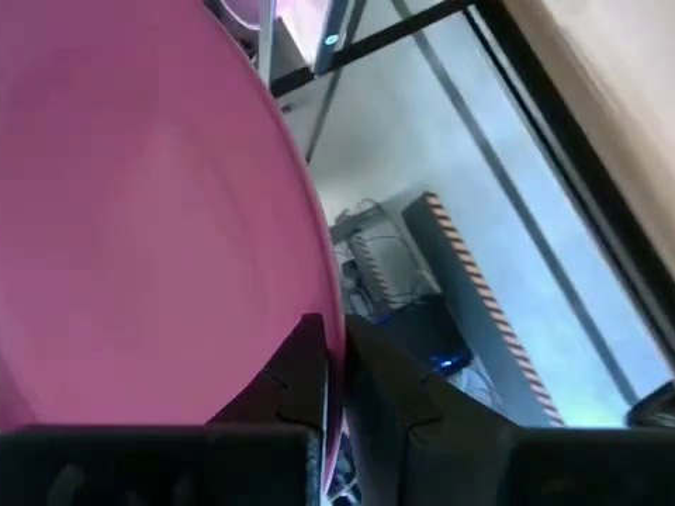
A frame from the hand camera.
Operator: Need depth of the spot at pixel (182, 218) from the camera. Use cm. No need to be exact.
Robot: Approximately 14 cm.
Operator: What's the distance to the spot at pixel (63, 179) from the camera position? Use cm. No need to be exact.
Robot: About 16 cm from the camera.
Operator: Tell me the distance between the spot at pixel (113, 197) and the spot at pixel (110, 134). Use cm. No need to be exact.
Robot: Close to 2 cm.
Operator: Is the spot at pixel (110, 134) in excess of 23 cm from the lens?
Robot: no
